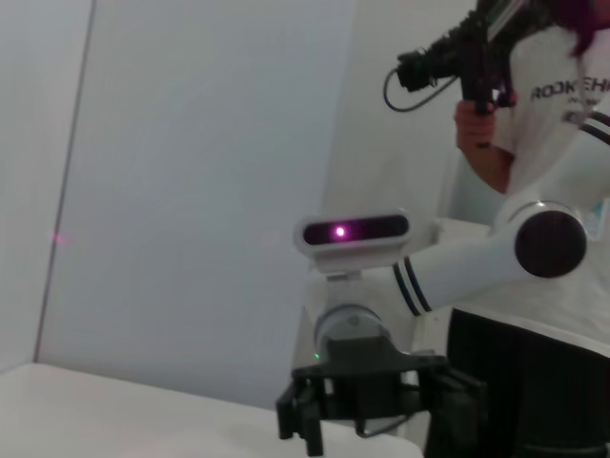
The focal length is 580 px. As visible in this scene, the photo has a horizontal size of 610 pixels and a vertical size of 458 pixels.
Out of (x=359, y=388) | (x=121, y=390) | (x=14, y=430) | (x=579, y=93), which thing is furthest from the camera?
(x=579, y=93)

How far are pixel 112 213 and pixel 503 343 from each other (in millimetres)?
726

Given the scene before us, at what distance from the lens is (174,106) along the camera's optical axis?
885 mm

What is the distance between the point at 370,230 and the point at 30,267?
54.2 centimetres

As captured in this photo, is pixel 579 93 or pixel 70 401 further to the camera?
pixel 579 93

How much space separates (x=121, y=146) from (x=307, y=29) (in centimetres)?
33.4

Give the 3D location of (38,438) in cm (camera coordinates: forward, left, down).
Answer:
(61.8, 27.4, 21.8)

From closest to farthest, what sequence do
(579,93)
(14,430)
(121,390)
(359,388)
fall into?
1. (359,388)
2. (14,430)
3. (121,390)
4. (579,93)

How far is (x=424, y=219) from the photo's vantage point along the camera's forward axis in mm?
1719

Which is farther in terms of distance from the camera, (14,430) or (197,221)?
(197,221)

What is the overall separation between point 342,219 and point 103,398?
0.46 metres

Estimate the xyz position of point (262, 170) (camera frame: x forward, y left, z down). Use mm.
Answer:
(894, 55, -95)

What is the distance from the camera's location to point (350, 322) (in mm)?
540

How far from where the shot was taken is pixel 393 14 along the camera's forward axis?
5.494ft

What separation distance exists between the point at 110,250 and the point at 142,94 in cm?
24.1

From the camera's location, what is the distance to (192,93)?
2.907 feet

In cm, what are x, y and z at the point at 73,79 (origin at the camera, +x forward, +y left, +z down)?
(85.3, 32.7, -22.1)

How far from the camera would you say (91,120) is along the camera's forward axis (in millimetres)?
880

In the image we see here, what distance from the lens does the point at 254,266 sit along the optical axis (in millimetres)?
899

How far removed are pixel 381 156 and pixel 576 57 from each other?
0.70m

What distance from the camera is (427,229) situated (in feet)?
5.65

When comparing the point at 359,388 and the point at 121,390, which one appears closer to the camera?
the point at 359,388

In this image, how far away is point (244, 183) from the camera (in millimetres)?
894
